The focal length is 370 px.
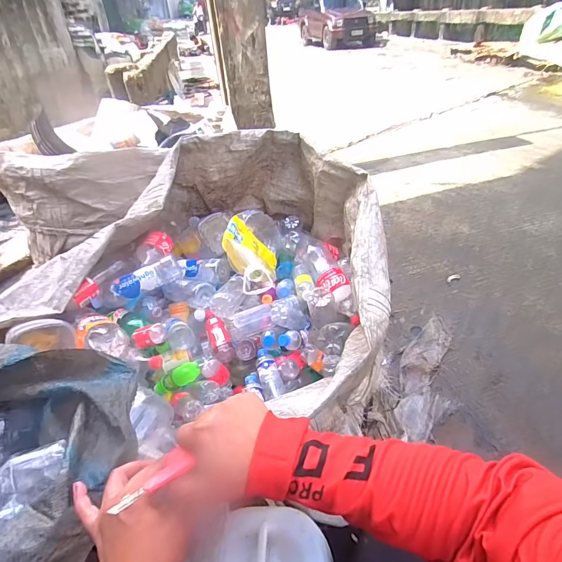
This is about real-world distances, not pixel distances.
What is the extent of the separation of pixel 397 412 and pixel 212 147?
1116mm

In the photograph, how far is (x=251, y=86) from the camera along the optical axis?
2376mm

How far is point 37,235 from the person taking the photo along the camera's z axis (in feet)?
5.717

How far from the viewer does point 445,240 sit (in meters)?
2.094

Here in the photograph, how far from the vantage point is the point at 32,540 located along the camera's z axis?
1.550 feet

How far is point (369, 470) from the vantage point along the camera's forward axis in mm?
329

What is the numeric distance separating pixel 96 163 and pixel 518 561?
1.605 meters

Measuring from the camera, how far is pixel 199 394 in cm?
98.1

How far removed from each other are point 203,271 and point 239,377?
1.207ft

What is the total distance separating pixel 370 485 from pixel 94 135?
2.077 m

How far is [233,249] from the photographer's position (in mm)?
1155

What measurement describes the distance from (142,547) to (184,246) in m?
1.257

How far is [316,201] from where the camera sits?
133.4 centimetres

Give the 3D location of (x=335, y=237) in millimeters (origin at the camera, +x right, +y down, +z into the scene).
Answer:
(204, -162, 1388)

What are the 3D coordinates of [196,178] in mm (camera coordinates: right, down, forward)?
(-314, -383, 1393)

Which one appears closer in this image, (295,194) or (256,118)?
(295,194)

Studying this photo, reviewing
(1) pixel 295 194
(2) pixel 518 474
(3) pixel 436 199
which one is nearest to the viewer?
(2) pixel 518 474

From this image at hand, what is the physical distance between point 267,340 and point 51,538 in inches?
24.71

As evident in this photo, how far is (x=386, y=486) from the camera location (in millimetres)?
322

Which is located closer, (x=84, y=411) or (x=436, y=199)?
(x=84, y=411)

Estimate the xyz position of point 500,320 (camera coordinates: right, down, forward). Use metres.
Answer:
(0.939, 0.167, 1.571)

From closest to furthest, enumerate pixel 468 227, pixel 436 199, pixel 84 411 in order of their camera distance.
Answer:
pixel 84 411
pixel 468 227
pixel 436 199

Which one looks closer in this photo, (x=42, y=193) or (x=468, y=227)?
(x=42, y=193)
